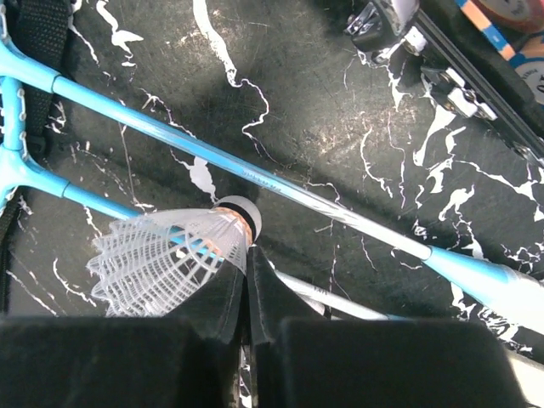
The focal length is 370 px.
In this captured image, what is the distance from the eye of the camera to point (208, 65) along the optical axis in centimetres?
16.5

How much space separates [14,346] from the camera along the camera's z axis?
0.031m

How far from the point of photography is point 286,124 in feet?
0.586

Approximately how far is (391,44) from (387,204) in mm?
98

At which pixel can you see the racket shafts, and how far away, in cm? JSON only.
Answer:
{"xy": [297, 195], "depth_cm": 16.5}

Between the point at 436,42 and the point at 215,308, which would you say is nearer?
the point at 215,308

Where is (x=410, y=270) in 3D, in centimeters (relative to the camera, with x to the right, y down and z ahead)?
(8.2, 4.0, 22.1)

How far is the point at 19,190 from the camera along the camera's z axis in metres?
0.184

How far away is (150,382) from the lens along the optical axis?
3.0 centimetres

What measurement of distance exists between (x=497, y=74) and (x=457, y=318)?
165 mm

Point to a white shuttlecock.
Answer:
(161, 255)

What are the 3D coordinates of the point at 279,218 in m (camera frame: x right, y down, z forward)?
(0.004, 0.008, 0.201)

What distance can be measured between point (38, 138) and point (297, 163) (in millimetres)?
126

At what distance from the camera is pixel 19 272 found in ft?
0.692

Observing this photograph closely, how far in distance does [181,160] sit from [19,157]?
0.237 ft

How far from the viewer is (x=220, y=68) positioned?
0.543 feet

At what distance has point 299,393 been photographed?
0.030 m

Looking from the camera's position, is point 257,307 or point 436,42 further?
point 436,42
